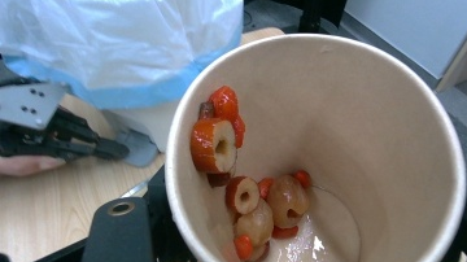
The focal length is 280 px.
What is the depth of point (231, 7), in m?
0.302
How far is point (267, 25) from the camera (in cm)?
176.1
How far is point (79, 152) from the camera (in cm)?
34.6
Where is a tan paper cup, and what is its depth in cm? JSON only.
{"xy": [347, 118], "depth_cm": 11.6}
